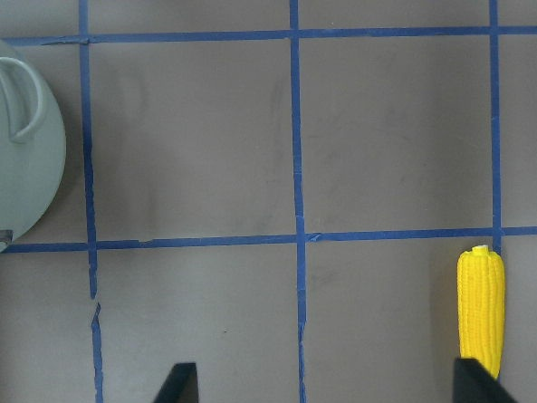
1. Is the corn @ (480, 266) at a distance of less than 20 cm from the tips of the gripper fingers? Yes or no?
No
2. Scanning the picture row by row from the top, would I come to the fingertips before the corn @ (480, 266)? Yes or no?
No
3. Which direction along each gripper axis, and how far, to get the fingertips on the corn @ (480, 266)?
19.3 cm right / 2.7 cm down / 30.3 cm forward
